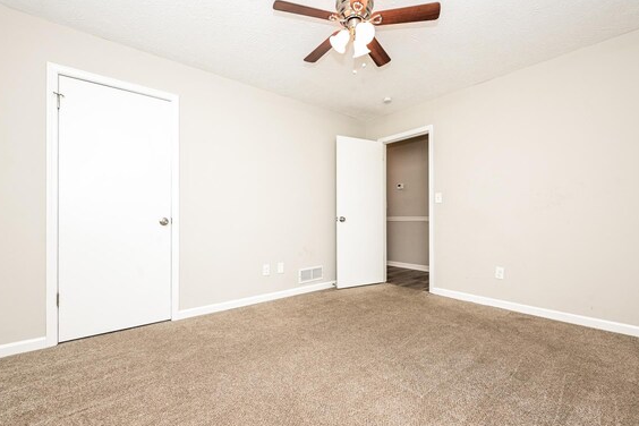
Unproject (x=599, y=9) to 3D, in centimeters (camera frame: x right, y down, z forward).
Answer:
(206, -149, 203)

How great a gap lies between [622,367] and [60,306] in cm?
404

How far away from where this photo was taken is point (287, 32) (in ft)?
7.82

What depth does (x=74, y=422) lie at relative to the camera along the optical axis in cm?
134

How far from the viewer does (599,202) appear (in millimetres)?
2375

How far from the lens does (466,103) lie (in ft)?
10.9

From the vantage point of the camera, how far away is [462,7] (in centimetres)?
205

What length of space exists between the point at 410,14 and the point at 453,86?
6.24 feet

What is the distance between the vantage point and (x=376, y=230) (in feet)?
13.8

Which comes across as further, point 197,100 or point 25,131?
point 197,100

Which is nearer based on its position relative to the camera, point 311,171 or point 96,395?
point 96,395

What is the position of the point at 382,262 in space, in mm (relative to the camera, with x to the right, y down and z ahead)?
(969, 758, 4225)

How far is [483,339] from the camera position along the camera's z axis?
7.12ft

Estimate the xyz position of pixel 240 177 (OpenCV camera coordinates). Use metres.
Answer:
(-0.88, -0.40, 3.23)

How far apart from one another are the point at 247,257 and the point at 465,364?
2.35 m

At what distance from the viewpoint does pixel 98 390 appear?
1607mm

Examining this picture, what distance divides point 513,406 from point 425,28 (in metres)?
2.66

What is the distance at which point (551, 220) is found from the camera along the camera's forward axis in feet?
8.69

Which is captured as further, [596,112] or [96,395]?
[596,112]

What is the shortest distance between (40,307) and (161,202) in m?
1.17

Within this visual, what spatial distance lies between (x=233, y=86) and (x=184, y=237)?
1.74 m

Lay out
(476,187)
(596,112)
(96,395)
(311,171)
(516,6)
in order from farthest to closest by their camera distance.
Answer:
(311,171), (476,187), (596,112), (516,6), (96,395)

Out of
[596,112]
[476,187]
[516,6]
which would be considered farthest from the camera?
[476,187]
